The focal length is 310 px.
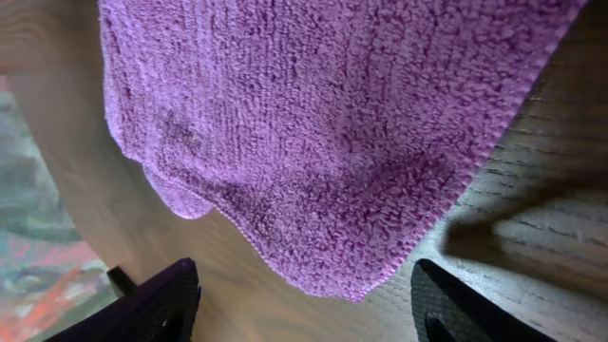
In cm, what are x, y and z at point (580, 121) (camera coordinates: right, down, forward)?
(5.9, -1.0, 6.4)

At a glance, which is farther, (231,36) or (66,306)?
(66,306)

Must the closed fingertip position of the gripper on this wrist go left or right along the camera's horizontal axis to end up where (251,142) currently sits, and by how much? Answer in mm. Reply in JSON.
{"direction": "left", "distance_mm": 20}

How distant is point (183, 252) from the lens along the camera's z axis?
0.892ft

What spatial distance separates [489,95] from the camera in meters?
0.071

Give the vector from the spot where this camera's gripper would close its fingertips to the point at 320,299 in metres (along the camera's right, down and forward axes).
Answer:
(0.010, 0.031, 0.060)

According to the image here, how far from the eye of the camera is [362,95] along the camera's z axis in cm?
9.2

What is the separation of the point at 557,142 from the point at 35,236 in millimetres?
1262

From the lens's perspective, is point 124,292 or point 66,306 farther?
point 66,306

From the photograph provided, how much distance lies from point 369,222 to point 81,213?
72.2cm

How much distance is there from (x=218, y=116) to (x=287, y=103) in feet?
0.122

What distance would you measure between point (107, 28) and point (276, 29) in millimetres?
99

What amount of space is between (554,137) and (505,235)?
0.029 metres

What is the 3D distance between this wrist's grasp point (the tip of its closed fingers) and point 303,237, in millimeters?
23

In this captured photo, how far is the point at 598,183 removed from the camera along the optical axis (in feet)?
0.217

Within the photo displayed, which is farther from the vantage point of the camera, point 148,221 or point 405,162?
point 148,221

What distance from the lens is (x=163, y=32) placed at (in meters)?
0.128

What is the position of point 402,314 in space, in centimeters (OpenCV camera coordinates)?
(4.0, 5.7, 12.0)

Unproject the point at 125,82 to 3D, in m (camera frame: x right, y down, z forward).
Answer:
(-0.091, -0.045, 0.158)

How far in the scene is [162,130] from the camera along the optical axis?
0.157 meters

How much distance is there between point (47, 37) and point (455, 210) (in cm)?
40.2

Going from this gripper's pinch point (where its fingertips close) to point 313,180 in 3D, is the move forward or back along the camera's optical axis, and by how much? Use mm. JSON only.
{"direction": "forward", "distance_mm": 21}

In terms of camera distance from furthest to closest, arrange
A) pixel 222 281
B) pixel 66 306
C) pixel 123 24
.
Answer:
pixel 66 306 > pixel 222 281 > pixel 123 24

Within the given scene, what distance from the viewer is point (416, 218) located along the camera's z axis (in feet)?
0.290

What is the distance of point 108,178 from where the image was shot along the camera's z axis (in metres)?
0.356

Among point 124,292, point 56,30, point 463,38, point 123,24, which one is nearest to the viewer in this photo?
point 463,38

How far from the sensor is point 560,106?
6.6 cm
